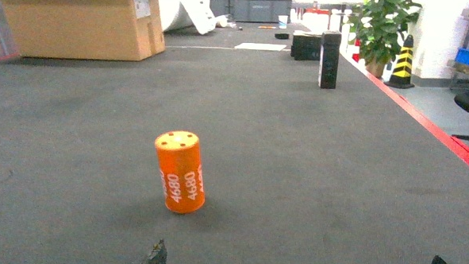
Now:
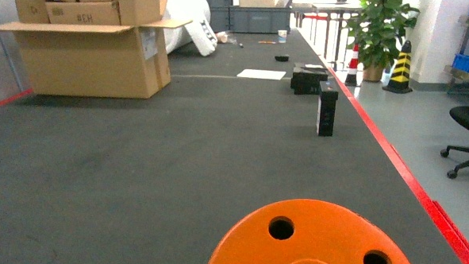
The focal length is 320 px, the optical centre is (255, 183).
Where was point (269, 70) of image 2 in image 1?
[268, 43]
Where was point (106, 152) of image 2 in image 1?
[88, 97]
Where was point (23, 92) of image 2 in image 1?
[8, 55]
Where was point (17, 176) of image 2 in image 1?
out of view
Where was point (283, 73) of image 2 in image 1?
[283, 46]
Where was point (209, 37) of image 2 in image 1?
[208, 17]
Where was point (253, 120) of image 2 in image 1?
[250, 77]
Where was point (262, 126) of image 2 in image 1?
[259, 81]
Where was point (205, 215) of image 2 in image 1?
hidden
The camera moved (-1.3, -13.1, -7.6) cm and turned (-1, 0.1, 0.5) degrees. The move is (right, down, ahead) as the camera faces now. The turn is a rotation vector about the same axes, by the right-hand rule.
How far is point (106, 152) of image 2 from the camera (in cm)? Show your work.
Match in image 1: (88, 97)
Lens distortion: small
Without the rotation = (88, 97) rotated by (1, -0.1, -0.5) degrees = (86, 92)
Disparity in y = 92 - 152 = -60 px
Pixels from centre = 92 - 183 = -91 px
Depth = (focal length · move down - pixels from centre · move ahead) / disparity = (320 · (-13.1) - (-91) · (-7.6)) / (-60) = (-4192 - 691.6) / (-60) = -4883.6 / (-60) = 81.4 cm
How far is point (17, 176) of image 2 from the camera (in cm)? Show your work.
Match in image 1: out of view, so can't triangulate
Depth ≈ 70.8 cm
